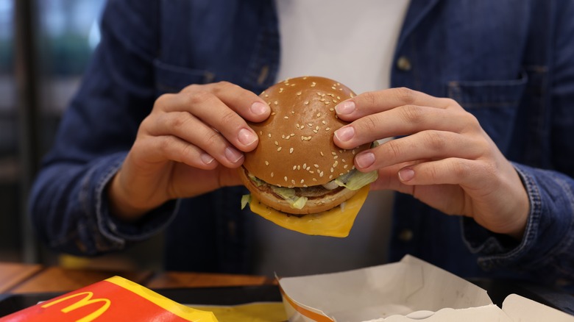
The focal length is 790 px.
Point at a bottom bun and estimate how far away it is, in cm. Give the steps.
Position in the image: (316, 221)
Opposite edges: (252, 211), (357, 214)
Apparent size = sqrt((357 - 252)^2 + (214 - 211)^2) = 105 px
Real size: about 7.2 cm
Depth = focal length * real size / apparent size = 790 * 7.2 / 105 = 54.2 cm
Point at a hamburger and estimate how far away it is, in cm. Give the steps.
Position in the image: (304, 160)
Opposite edges: (295, 78), (313, 234)
Apparent size = sqrt((313 - 295)^2 + (234 - 78)^2) = 157 px
Real size: about 10.8 cm
Depth = focal length * real size / apparent size = 790 * 10.8 / 157 = 54.3 cm
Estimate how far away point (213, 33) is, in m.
0.695
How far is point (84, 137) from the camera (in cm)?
72.4
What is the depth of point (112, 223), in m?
0.644
